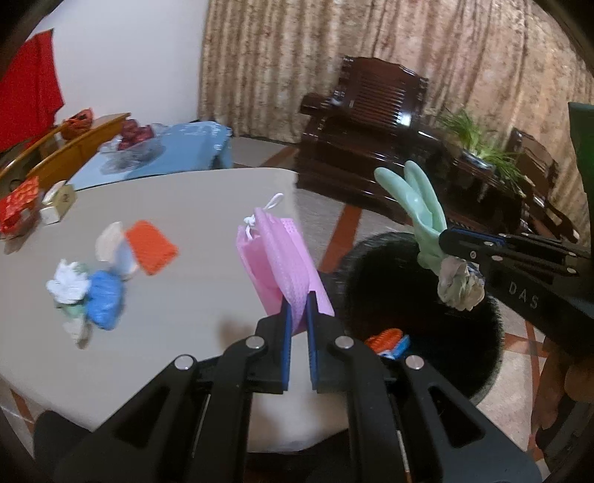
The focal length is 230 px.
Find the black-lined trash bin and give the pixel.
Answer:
(419, 316)

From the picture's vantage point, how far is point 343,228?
1.252m

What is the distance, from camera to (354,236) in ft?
3.984

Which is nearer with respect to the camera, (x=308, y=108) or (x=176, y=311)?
(x=176, y=311)

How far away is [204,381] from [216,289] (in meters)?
0.268

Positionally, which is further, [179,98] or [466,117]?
[179,98]

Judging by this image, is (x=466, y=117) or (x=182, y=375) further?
(x=466, y=117)

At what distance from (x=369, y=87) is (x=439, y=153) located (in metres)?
0.762

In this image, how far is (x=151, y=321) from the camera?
25.8 centimetres

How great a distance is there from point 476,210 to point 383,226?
101.6 cm

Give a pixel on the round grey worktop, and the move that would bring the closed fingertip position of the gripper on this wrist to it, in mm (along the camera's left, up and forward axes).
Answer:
(178, 208), offset (261, 110, 311)

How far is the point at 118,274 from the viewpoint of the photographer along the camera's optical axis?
0.273 m

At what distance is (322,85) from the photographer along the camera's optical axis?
5.563ft

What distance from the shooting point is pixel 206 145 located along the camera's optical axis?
781 millimetres

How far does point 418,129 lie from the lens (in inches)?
40.08

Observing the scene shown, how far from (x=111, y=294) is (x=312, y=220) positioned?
1106 mm

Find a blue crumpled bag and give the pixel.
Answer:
(105, 305)

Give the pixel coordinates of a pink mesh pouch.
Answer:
(276, 260)

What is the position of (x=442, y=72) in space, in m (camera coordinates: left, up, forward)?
(-1.195, 1.422, 1.205)

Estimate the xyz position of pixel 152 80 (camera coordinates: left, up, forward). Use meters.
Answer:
(1.342, 1.486, 1.346)

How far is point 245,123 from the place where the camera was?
2139mm
